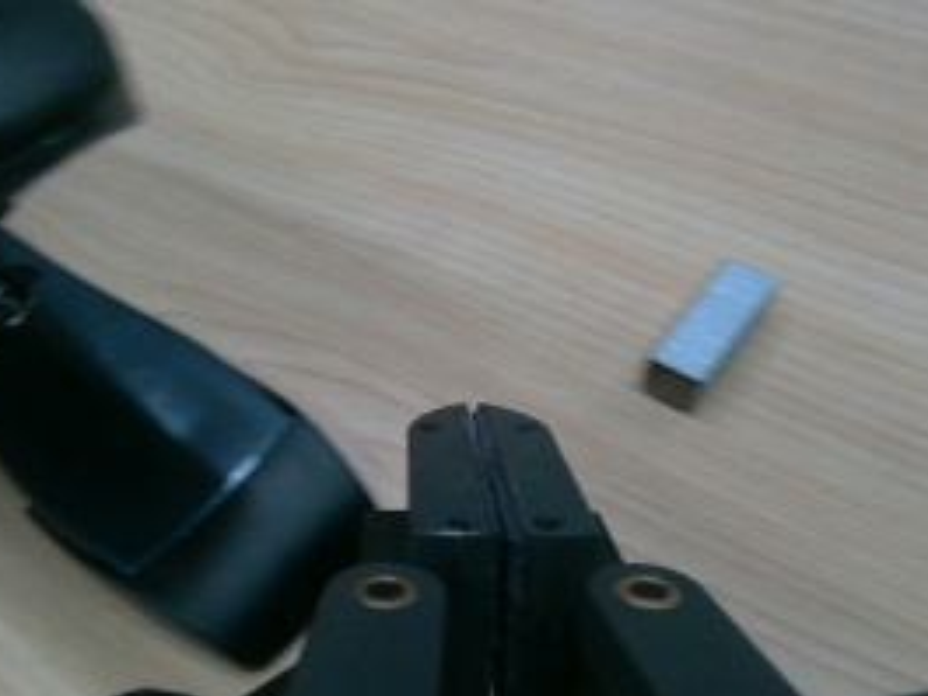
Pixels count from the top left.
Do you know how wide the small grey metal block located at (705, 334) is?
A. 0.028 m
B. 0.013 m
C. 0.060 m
B
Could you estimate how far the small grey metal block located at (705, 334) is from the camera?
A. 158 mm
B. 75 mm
A
